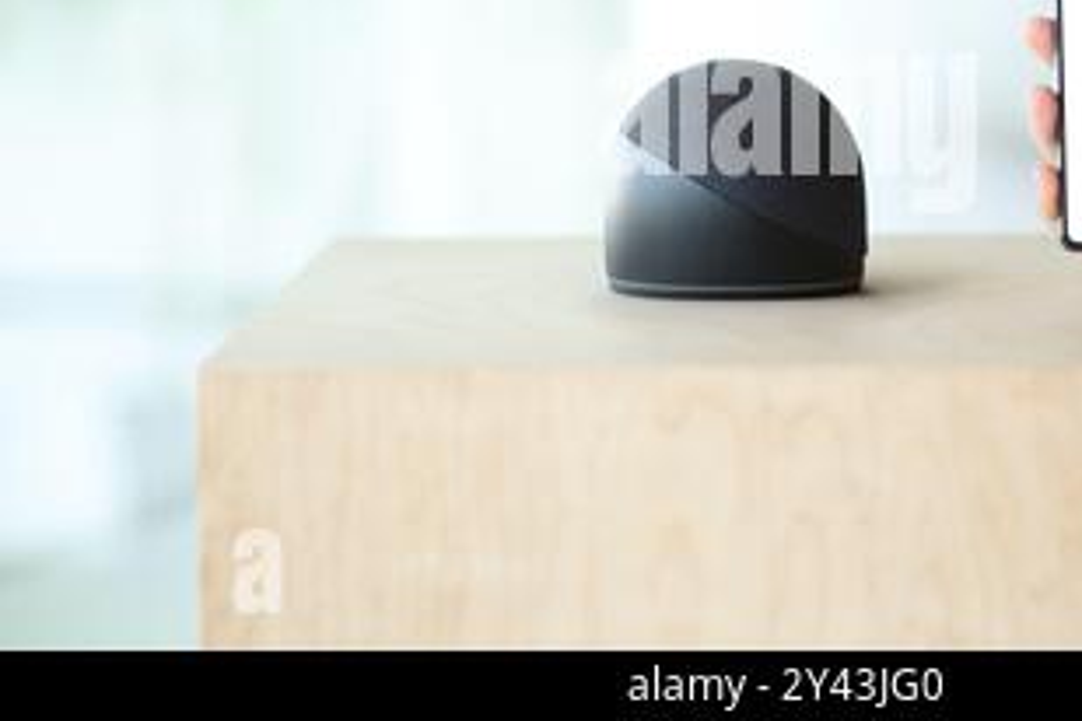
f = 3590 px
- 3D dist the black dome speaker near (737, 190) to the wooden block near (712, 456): 0.2 m
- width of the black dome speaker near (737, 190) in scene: 0.1 m
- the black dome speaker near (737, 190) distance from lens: 1.4 m
